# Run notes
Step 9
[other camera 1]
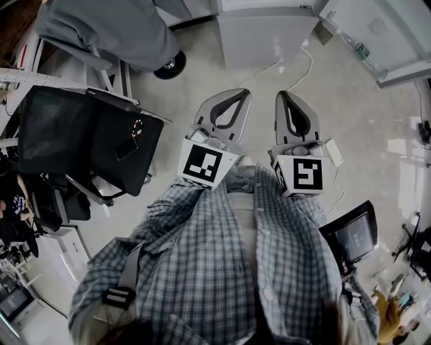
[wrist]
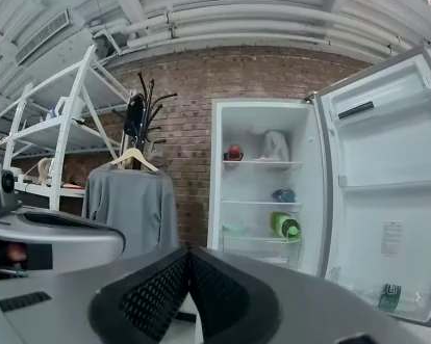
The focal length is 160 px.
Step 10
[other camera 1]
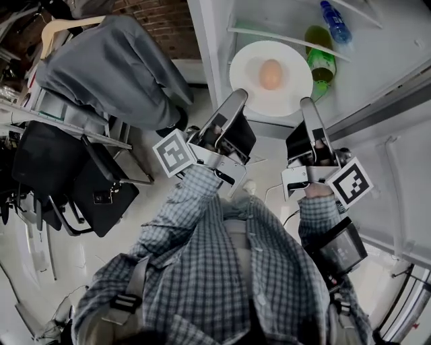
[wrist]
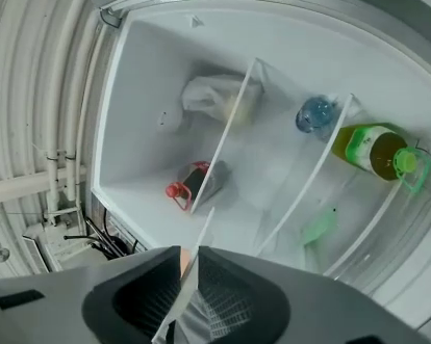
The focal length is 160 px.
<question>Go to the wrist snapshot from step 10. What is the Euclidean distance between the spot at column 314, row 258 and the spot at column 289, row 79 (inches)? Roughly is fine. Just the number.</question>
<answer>20</answer>
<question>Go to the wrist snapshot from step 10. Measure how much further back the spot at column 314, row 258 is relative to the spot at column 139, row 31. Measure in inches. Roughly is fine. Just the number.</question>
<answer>7</answer>
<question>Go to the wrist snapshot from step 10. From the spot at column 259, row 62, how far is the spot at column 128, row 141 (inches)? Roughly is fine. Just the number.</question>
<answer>15</answer>
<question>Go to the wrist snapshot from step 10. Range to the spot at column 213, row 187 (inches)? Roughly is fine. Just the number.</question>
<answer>19</answer>
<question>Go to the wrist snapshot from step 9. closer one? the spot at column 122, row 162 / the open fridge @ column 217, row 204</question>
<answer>open fridge @ column 217, row 204</answer>
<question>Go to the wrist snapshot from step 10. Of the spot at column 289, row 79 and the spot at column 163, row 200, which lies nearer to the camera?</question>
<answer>spot at column 289, row 79</answer>
